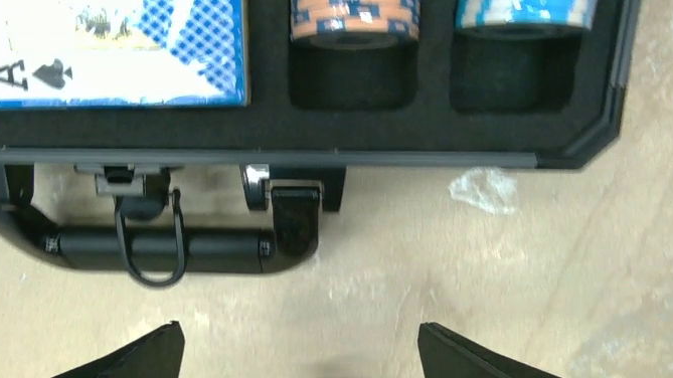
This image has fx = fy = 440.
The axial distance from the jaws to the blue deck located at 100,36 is 5.1 centimeters.
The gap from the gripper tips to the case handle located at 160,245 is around 7.9 centimeters.
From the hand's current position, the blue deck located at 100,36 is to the left.
